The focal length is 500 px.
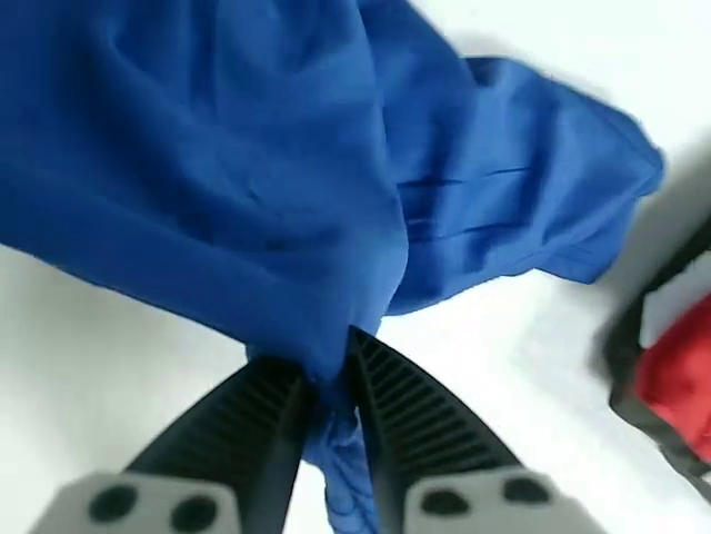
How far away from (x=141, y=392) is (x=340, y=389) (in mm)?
162

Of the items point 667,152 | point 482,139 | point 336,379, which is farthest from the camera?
point 667,152

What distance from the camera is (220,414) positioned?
9.9 centimetres

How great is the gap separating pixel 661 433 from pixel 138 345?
25.8cm

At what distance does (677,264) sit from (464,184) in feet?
0.41

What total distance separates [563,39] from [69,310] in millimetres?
260

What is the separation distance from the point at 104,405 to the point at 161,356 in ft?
0.13

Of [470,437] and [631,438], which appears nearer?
[470,437]

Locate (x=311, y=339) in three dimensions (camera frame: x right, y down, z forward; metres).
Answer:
(-0.014, 0.018, 0.126)

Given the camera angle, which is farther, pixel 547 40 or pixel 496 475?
pixel 547 40

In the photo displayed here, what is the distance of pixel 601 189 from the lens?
0.677 ft

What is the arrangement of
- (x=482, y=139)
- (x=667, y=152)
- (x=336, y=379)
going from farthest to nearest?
(x=667, y=152), (x=482, y=139), (x=336, y=379)

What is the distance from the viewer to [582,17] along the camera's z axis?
8.77 inches

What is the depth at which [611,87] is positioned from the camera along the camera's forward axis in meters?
0.23

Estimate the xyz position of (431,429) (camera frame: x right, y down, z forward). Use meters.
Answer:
(0.012, 0.031, 0.095)

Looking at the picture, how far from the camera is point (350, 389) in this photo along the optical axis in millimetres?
129

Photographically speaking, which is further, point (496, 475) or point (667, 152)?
point (667, 152)

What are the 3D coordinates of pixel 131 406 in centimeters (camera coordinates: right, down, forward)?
(-11.7, 6.9, 25.0)

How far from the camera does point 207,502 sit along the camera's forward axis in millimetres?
73

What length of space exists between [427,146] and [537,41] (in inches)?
3.08

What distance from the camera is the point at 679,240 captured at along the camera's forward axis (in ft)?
0.80

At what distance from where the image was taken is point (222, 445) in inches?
3.53

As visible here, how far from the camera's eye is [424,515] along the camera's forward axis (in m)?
0.07
